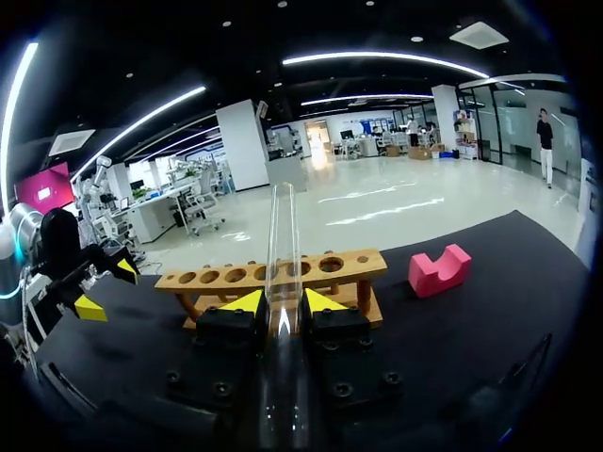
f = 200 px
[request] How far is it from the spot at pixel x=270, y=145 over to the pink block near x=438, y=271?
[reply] 18.1 feet
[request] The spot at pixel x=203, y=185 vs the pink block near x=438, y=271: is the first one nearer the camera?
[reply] no
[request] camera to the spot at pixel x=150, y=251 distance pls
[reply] 8.5 feet
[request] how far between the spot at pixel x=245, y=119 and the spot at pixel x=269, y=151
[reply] 3.6 feet
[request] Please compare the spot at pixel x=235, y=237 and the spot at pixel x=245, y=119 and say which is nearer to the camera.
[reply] the spot at pixel x=235, y=237
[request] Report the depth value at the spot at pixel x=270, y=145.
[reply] 17.2 feet
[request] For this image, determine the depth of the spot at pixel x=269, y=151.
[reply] 16.6 feet
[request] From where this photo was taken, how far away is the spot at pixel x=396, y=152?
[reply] 17.2 feet
